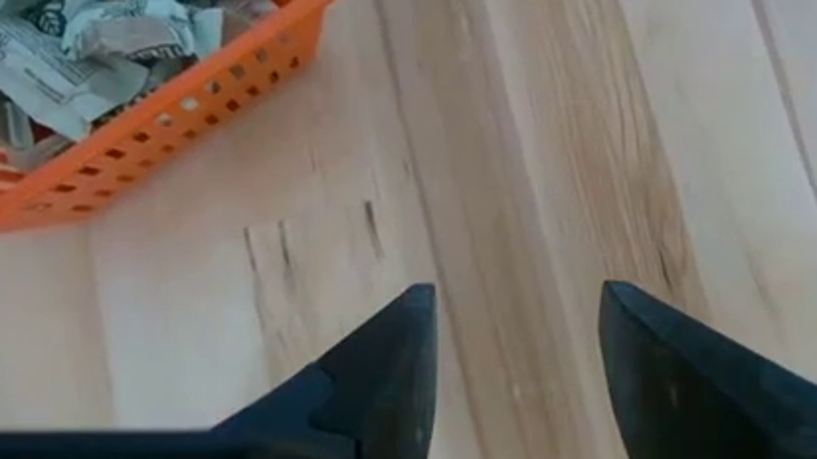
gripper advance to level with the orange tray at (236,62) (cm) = 4.8
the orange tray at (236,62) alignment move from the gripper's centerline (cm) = left 6.2, up 3.6
